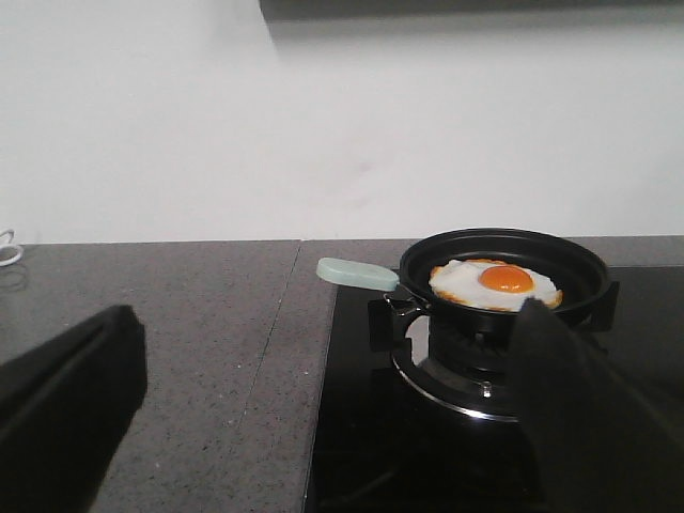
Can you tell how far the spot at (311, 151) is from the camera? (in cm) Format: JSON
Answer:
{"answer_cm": 69.1}
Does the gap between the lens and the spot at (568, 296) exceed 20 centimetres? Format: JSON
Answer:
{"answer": true}
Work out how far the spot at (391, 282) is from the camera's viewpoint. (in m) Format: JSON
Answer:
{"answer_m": 0.399}
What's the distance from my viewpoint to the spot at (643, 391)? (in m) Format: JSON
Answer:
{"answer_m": 0.072}
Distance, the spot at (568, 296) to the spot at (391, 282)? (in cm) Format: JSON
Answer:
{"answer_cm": 16.3}
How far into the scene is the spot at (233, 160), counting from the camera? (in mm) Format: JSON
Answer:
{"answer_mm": 702}
